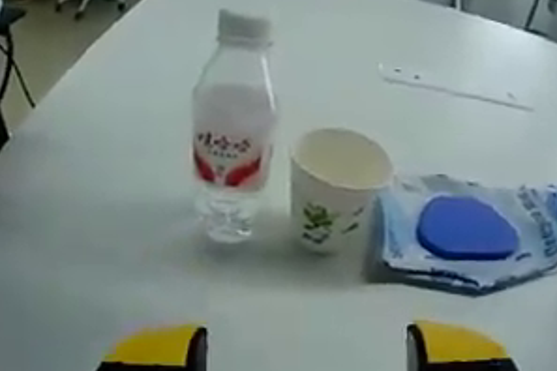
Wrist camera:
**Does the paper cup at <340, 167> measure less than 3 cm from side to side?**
no

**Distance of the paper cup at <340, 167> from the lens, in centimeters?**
28 cm

